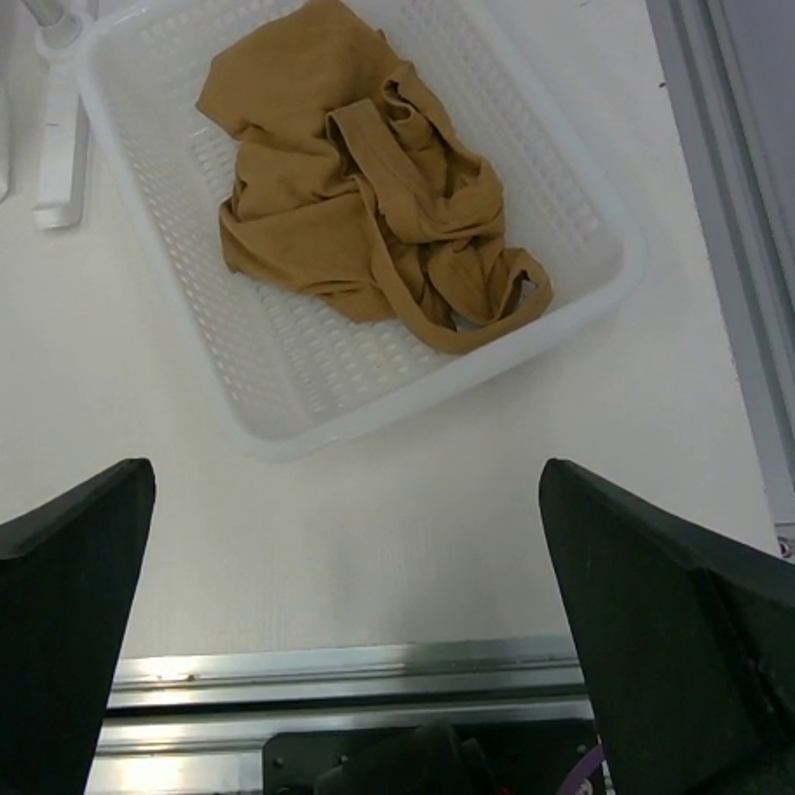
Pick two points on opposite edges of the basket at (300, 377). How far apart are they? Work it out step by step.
True span ≈ 26.3 cm
Opposite edges: (152, 264), (542, 86)
Span in the image = sqrt((542 - 152)^2 + (264 - 86)^2) = 429 px
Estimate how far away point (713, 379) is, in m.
0.461
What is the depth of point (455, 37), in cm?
46.5
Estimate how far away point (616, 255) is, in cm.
38.8
